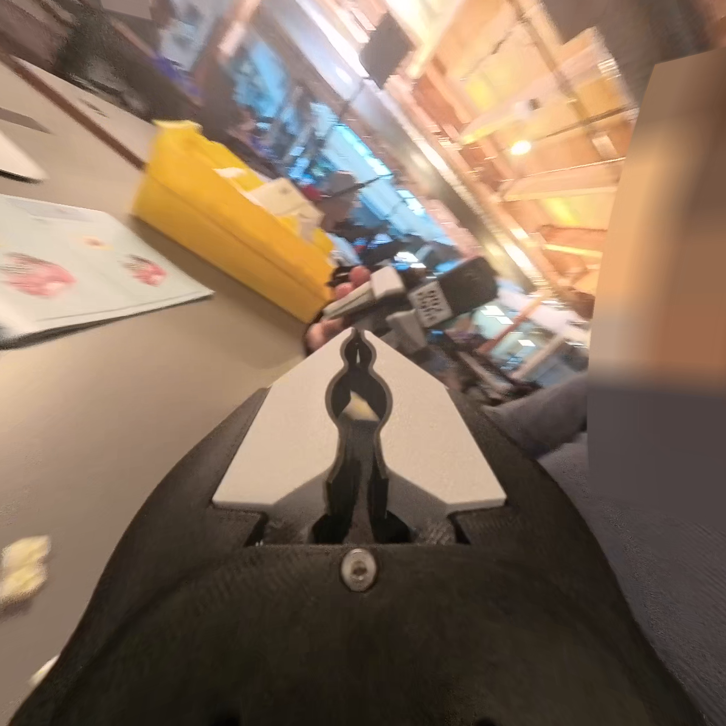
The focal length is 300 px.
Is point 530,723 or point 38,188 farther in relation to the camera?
point 38,188

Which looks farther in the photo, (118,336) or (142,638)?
(118,336)

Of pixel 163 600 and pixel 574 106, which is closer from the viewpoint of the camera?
pixel 163 600

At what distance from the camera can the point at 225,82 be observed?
1.822 metres

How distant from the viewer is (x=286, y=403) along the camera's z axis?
9.0cm

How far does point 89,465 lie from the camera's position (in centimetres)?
13.5

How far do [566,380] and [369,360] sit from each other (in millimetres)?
389

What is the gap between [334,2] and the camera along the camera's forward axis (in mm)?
4163

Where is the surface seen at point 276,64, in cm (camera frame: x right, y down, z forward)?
(-130.0, -446.7, 456.4)

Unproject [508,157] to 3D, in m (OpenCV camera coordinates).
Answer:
(2.287, -3.218, 4.778)

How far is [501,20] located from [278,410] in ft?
16.206

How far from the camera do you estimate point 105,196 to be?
33.5 centimetres

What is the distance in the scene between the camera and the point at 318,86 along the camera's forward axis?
15.498 ft

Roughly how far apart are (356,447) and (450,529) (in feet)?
0.829

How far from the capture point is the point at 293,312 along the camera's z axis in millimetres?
467

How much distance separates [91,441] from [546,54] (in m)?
4.578

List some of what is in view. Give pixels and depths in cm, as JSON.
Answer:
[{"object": "yellow bin", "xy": [235, 219], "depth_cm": 36.6}, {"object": "open instruction booklet", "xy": [78, 267], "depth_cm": 22.0}, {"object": "table", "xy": [118, 412], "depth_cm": 16.2}]

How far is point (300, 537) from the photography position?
0.205 ft
